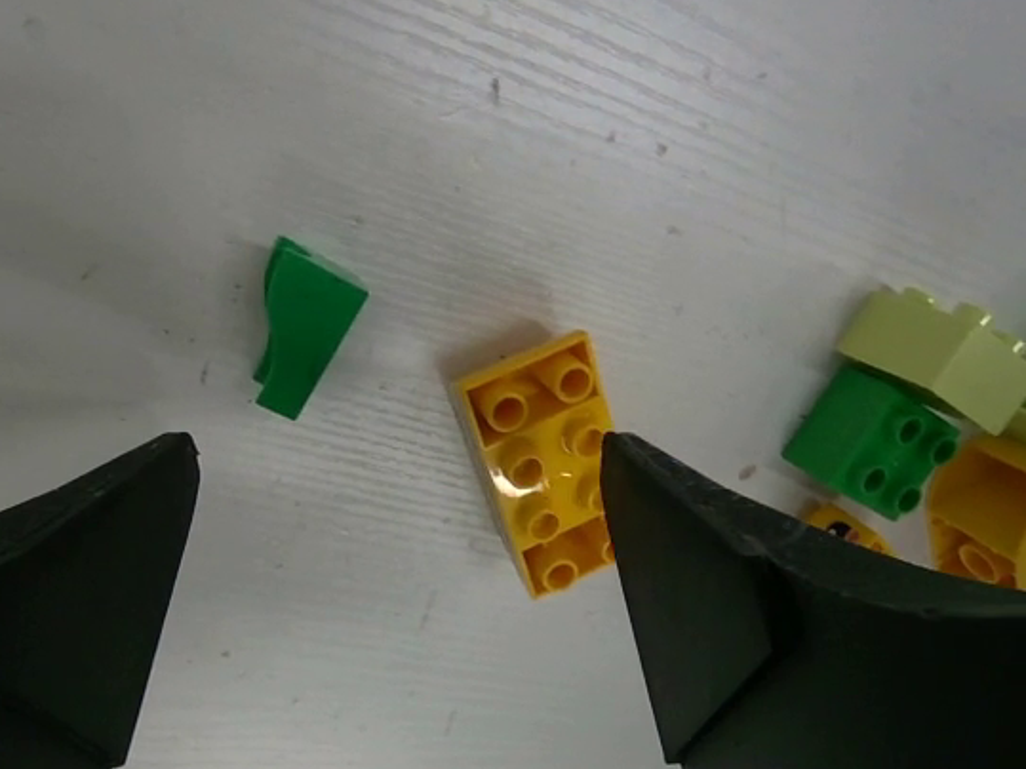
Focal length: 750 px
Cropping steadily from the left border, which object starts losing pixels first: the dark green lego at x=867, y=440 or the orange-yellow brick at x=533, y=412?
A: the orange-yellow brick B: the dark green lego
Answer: A
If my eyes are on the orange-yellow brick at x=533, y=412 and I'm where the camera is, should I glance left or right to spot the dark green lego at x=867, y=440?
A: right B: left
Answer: A
